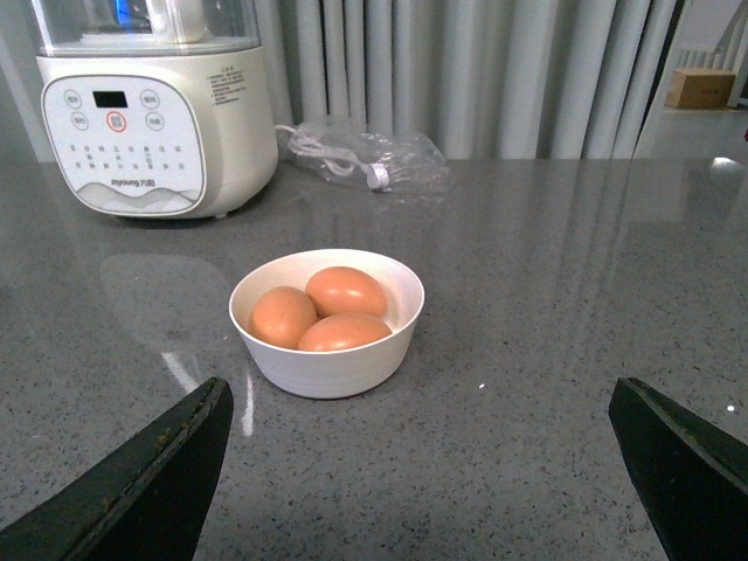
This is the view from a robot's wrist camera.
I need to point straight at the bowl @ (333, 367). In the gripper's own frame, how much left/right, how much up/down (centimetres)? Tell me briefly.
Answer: Shift 3.0 centimetres left and 8.8 centimetres down.
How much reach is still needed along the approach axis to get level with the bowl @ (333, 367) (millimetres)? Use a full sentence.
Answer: The forward distance from the fingertips along the approach axis to the bowl @ (333, 367) is 113 millimetres.
